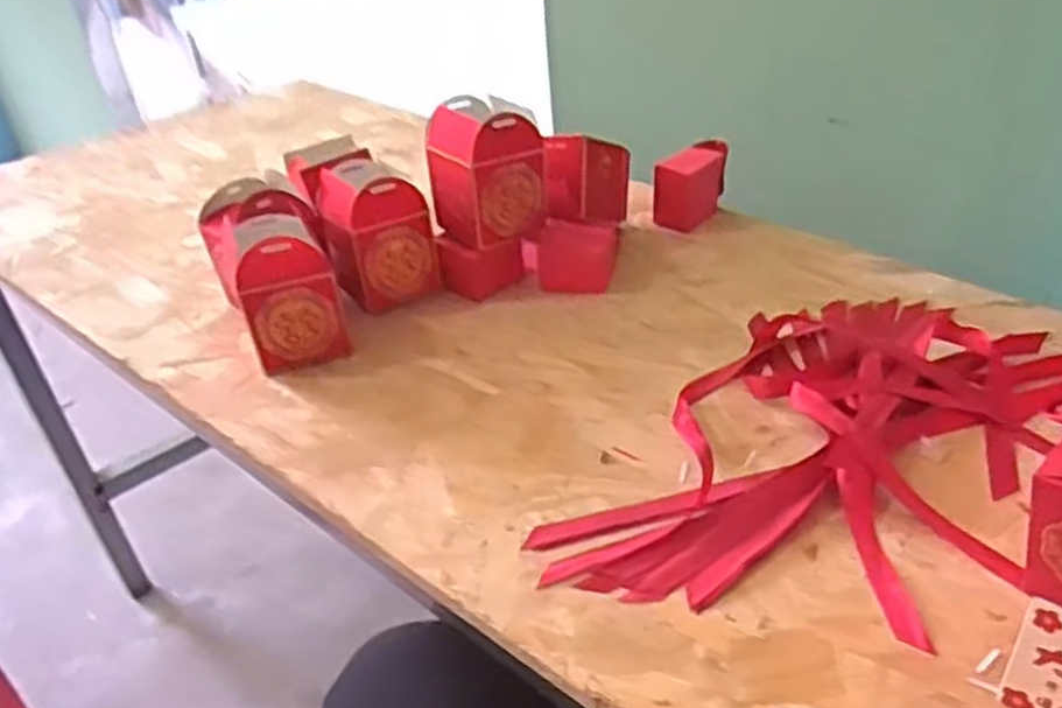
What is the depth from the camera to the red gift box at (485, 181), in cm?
86.9
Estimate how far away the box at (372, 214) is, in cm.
89.4
